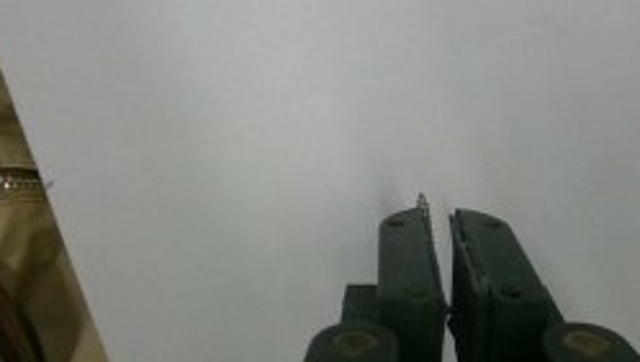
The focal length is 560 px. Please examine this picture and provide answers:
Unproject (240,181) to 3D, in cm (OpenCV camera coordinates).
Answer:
(-1.8, 0.0, 13.1)

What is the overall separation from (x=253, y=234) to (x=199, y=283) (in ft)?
0.056

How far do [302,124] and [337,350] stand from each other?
0.070 meters

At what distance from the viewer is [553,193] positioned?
12.1 centimetres

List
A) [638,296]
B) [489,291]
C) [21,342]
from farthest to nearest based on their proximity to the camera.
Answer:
[21,342] → [638,296] → [489,291]

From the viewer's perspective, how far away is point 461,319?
0.277ft

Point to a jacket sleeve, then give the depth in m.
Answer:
(11, 242), 0.210 m

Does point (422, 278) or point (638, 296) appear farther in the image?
point (638, 296)

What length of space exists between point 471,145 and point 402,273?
2.12 inches

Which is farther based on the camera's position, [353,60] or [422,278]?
[353,60]

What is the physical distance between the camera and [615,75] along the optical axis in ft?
0.391

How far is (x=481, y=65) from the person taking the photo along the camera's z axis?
12.3 centimetres

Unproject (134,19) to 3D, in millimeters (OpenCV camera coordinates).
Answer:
(-41, -36, 135)

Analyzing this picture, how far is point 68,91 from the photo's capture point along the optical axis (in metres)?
0.137

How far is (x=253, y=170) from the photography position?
131 millimetres

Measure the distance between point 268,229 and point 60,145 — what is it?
0.051 meters

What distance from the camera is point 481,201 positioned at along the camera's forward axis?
124 mm

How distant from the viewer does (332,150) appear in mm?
128
